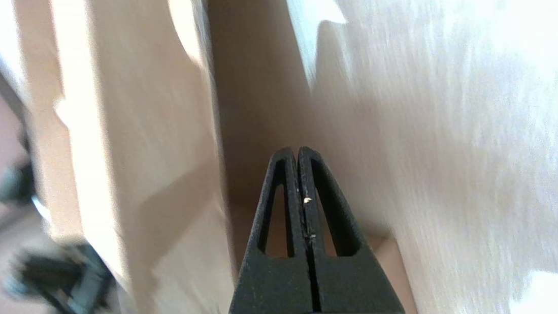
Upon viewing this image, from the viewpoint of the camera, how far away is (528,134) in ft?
0.55

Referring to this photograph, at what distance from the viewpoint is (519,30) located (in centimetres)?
15.4

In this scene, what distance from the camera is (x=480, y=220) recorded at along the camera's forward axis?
7.90 inches

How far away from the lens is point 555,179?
0.557 feet

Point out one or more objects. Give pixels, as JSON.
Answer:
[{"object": "cardboard wall", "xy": [257, 110]}]

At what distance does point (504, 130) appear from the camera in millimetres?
173

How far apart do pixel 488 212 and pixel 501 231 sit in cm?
1.3

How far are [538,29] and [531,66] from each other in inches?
0.63

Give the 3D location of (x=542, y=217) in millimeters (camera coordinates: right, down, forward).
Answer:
(143, 33, 179)

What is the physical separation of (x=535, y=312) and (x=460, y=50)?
0.17m

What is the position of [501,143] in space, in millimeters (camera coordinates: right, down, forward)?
(118, -7, 177)

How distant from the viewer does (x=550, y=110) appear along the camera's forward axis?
15.9 cm

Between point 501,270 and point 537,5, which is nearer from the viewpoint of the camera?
point 537,5

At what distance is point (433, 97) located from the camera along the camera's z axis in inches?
7.49

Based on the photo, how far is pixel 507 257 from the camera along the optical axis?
201mm
